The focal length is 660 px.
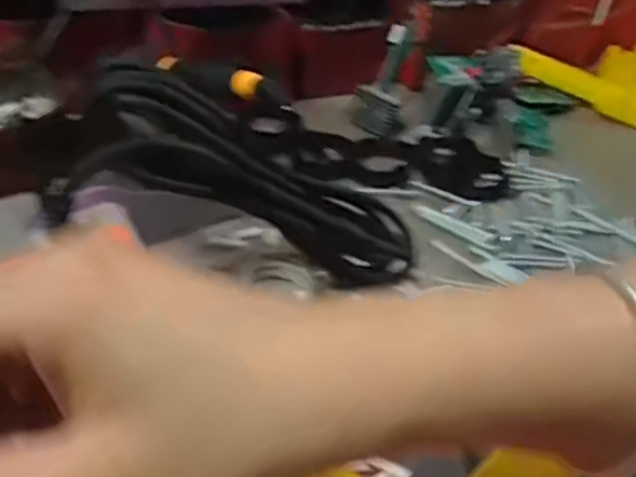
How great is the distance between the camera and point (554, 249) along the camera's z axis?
0.486 meters

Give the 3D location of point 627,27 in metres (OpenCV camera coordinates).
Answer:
(0.397, -0.270, 0.845)

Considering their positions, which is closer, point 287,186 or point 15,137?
point 287,186

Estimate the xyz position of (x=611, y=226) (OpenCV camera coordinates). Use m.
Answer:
(0.225, -0.010, 0.506)

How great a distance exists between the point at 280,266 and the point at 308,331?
0.865 ft

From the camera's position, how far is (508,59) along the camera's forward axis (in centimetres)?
62.5

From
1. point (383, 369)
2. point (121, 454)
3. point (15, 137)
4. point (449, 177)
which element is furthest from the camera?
point (449, 177)

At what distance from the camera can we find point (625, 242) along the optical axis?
49.2cm

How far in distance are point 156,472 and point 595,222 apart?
44.7 centimetres

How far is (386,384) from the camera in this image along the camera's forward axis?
0.525ft

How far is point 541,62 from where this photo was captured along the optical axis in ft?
2.078

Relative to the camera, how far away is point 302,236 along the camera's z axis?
0.405 m

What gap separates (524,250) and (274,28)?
278 mm

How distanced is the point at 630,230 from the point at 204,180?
329 mm

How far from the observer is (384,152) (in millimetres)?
550

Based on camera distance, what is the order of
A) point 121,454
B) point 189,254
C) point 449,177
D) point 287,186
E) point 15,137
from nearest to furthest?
point 121,454 < point 287,186 < point 189,254 < point 15,137 < point 449,177

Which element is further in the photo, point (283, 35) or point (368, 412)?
point (283, 35)

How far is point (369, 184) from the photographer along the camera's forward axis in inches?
20.59

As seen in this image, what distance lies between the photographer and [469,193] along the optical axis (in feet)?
1.709

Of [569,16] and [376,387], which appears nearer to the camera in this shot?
[376,387]

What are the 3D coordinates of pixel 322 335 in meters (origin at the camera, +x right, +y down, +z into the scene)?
(0.001, 0.024, 0.167)

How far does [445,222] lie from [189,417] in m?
0.379

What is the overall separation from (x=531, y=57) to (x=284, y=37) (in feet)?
0.793
